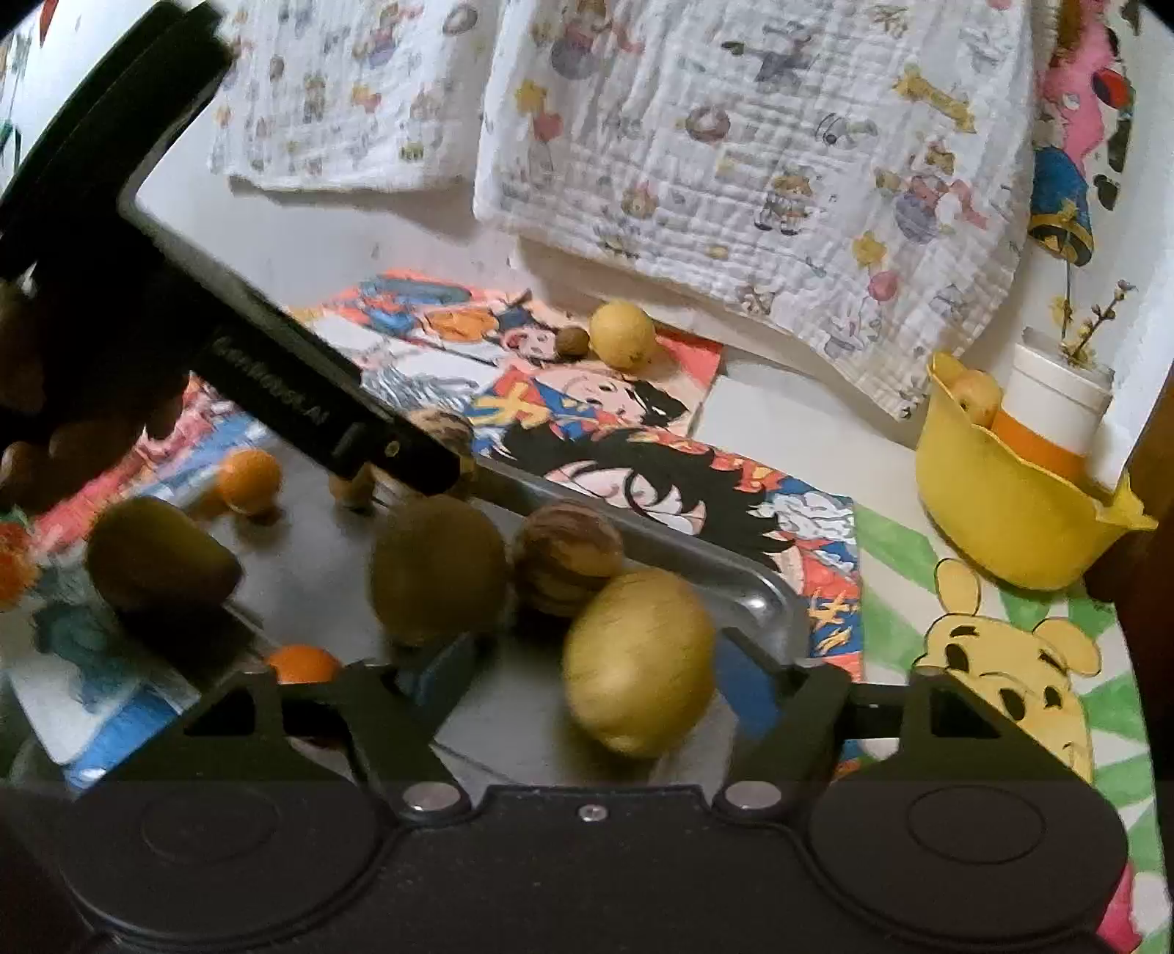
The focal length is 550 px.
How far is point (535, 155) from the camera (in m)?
0.386
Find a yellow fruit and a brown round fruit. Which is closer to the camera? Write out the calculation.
Yellow fruit: pixel (637, 654), depth: about 16.0 cm
Brown round fruit: pixel (569, 548), depth: about 20.9 cm
Depths: 16.0 < 20.9
Answer: yellow fruit
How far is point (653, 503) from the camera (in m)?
0.313
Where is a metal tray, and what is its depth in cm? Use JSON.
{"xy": [303, 591], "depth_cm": 21.8}
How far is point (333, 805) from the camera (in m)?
0.048
